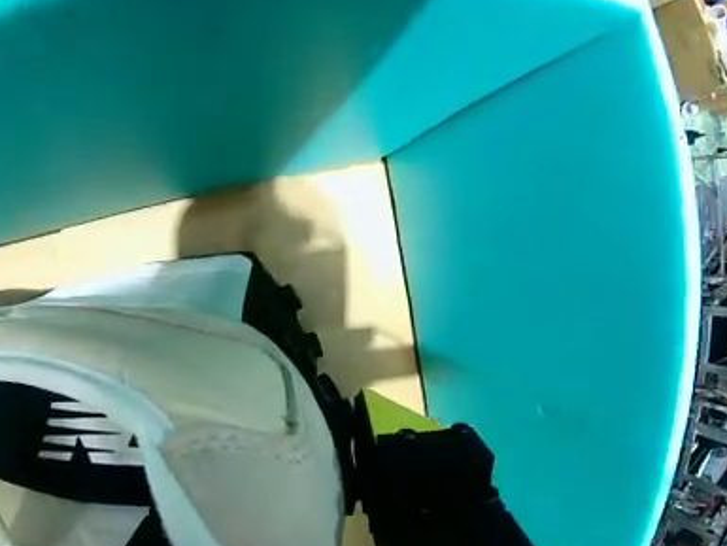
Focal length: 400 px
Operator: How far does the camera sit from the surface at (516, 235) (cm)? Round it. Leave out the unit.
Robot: 11
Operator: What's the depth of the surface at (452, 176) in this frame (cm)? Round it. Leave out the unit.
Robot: 13
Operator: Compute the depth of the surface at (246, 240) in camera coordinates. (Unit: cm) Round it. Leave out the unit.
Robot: 16
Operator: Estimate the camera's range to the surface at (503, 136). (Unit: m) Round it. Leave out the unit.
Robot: 0.10
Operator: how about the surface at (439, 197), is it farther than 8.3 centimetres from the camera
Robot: Yes.
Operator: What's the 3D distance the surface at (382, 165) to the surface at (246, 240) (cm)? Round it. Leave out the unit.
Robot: 7
